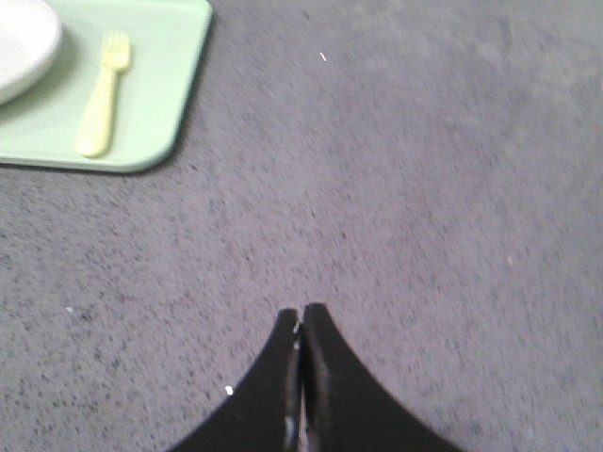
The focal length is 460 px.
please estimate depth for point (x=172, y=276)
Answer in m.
0.289
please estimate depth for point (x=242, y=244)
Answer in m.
0.308
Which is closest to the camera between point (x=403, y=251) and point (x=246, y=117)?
point (x=403, y=251)
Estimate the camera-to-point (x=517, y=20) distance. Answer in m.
0.548
